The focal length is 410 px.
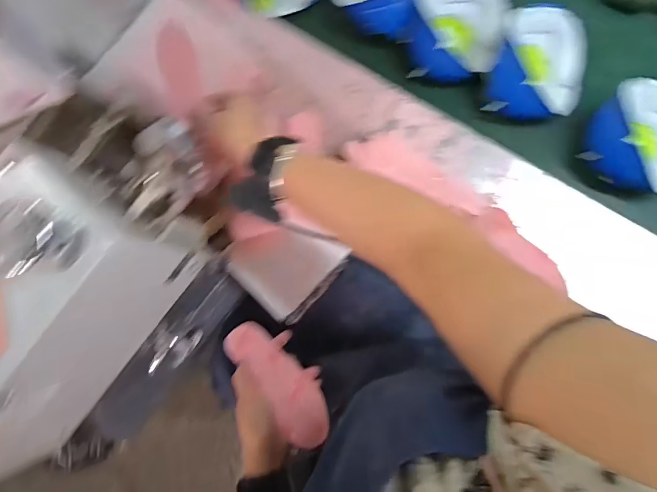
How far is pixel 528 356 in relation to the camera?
0.812ft

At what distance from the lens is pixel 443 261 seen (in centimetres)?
33.7

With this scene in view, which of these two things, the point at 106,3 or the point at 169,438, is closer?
the point at 106,3

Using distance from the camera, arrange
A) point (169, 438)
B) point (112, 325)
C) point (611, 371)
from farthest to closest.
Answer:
point (169, 438) > point (112, 325) > point (611, 371)

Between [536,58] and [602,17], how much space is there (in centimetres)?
15.8

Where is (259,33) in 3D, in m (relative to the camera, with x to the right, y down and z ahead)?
(-0.118, -0.362, 0.694)

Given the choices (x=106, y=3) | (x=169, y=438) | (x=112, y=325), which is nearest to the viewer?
(x=112, y=325)

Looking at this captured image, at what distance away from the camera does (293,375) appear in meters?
0.518

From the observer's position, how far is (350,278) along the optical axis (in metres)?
0.632

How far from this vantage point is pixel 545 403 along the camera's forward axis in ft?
0.782

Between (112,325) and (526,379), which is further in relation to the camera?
(112,325)

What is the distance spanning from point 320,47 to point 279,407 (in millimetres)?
584

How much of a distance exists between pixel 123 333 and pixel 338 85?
520mm

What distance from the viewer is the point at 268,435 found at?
46.8 centimetres

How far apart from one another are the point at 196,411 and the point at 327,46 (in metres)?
1.220

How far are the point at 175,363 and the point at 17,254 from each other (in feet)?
1.141

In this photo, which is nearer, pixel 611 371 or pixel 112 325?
pixel 611 371

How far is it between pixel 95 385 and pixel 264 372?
281mm

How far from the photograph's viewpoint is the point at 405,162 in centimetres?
61.2

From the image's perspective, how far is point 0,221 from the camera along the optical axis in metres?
0.372

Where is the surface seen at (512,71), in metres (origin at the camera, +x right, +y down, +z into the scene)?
(0.256, -0.243, 0.576)

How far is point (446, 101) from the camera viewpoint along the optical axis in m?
0.666

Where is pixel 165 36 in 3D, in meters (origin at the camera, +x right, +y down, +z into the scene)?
(-0.212, -0.271, 0.525)
